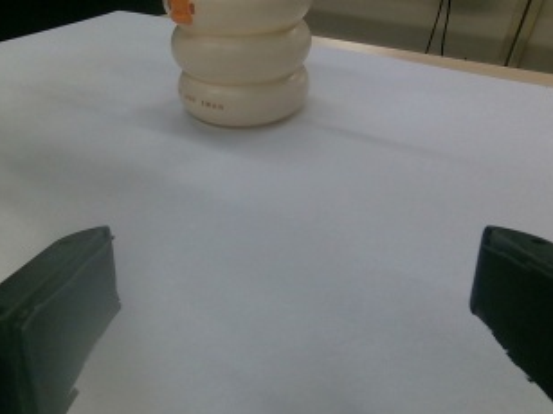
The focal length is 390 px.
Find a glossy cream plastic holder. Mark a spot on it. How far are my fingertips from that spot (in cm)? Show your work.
Where the fingertips would meet: pixel (287, 238), depth ~ 11.2 cm
Glossy cream plastic holder: pixel (240, 42), depth ~ 25.0 cm
Forward = object depth - fingertip depth = 25.0 - 11.2 = 13.8 cm
Right of the fingertips ~ -1.9 cm
Down from the fingertips ~ -11.7 cm
Total distance = sqrt(forward**2 + right**2 + down**2) = sqrt(13.8**2 + (-1.9)**2 + (-11.7)**2) = 18.2 cm
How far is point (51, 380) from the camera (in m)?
0.066
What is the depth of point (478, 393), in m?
0.132
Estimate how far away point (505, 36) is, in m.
1.252
